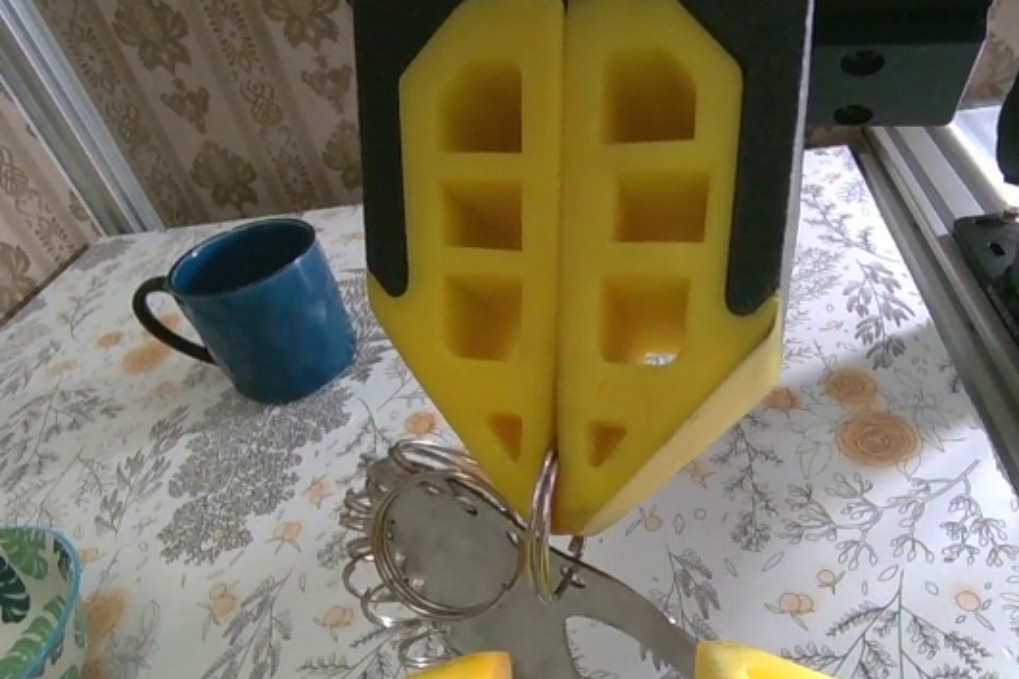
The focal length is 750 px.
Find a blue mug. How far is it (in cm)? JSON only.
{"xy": [258, 290], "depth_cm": 41.3}
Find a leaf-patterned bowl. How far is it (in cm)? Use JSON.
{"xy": [27, 612], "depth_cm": 34.6}
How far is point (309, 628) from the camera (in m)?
0.337
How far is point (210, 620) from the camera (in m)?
0.349
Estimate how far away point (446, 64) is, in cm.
8.5
